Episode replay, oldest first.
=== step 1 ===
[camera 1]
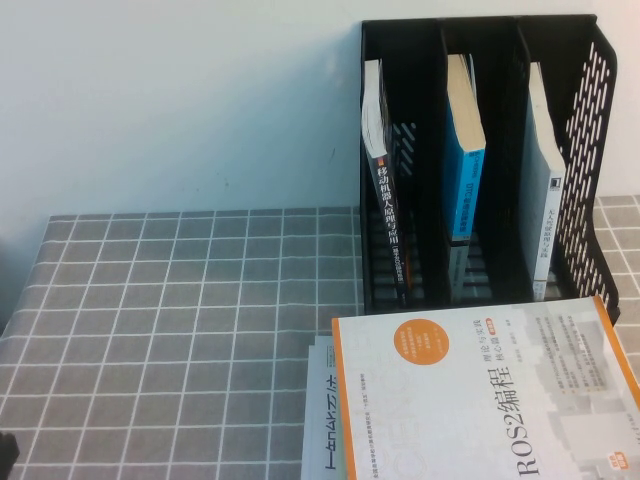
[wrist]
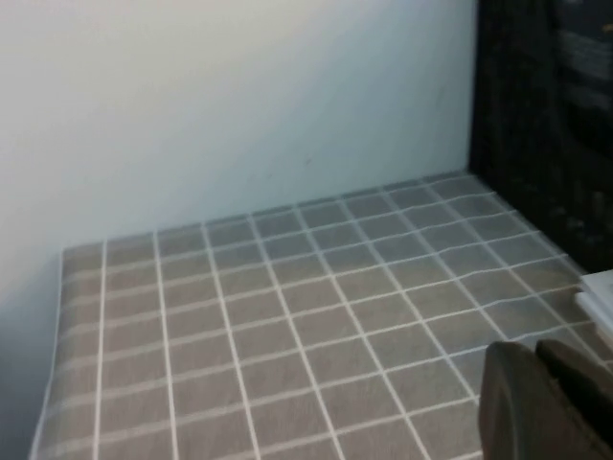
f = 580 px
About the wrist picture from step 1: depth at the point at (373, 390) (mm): 419
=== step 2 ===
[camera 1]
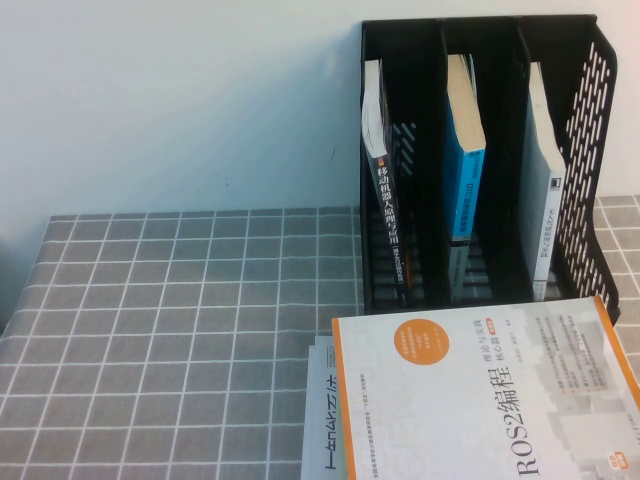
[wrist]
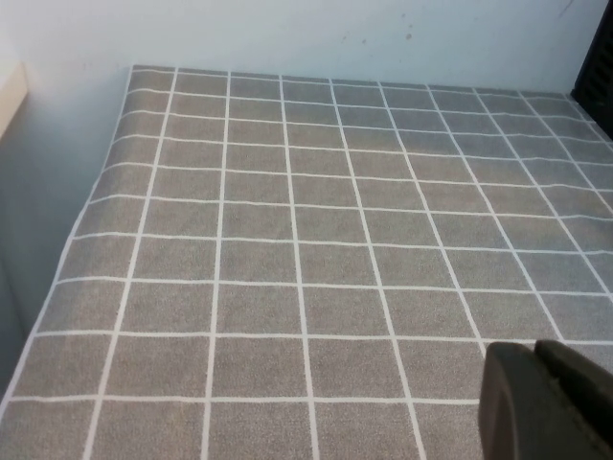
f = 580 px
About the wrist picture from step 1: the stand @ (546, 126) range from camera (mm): 527
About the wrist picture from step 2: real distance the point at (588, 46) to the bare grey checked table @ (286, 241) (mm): 424
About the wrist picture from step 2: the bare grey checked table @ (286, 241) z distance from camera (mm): 395
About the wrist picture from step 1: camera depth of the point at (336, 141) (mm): 627
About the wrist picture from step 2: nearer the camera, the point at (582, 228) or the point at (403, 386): point at (403, 386)
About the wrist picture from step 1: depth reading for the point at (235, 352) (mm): 465
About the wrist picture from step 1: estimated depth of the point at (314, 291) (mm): 524
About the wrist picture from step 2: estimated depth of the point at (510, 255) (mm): 407
